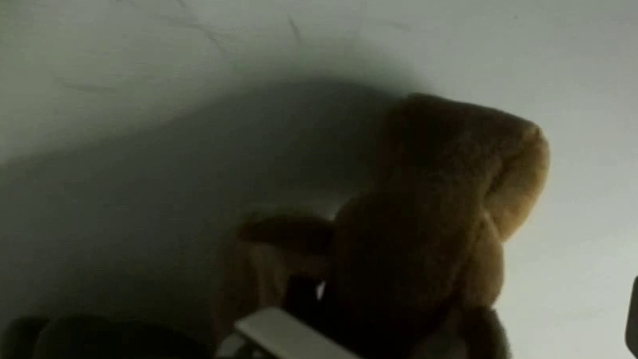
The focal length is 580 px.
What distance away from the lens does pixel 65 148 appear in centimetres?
18.4

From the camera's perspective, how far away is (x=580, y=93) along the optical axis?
182 millimetres

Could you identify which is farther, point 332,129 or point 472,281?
point 332,129

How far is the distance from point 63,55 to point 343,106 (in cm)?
8.3

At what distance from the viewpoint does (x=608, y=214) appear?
0.611 ft

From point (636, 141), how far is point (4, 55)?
19.6 centimetres

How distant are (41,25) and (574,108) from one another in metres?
0.163

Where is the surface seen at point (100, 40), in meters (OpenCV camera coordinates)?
(-0.064, -0.040, 0.180)

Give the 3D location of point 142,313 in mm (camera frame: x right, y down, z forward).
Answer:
(-57, 44, 192)

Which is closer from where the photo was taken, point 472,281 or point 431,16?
point 472,281

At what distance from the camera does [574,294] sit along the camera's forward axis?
18.9 cm

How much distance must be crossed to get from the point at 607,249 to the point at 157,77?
0.155 metres

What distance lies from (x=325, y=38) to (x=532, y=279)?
0.339 feet

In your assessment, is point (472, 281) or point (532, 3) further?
point (532, 3)

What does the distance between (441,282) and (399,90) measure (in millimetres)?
70

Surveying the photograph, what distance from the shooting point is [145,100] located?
18.2cm

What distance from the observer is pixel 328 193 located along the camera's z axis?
0.185 metres

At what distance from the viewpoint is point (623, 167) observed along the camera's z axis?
18.4 cm

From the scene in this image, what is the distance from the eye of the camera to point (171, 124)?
0.600 feet

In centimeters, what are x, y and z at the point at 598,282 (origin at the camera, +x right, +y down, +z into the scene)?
(9.5, 3.5, 18.9)

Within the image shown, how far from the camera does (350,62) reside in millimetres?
179
